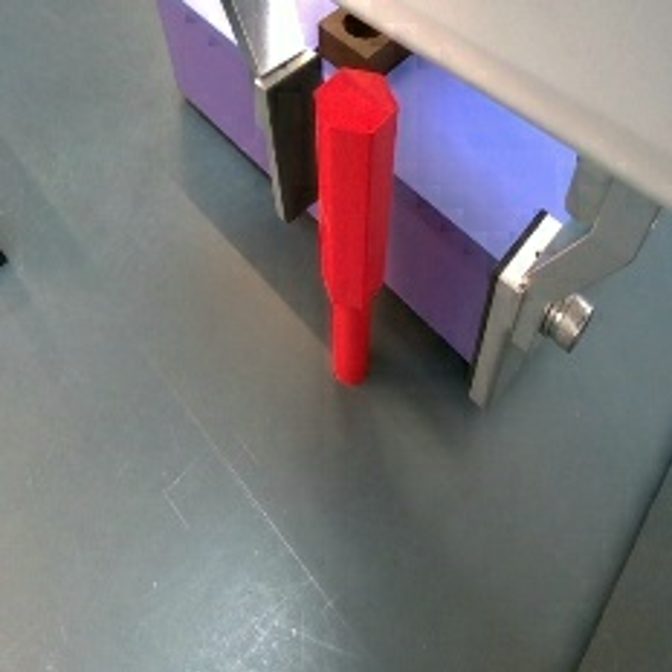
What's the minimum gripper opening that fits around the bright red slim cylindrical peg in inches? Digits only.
0.8

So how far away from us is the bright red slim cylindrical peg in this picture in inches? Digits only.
4.6

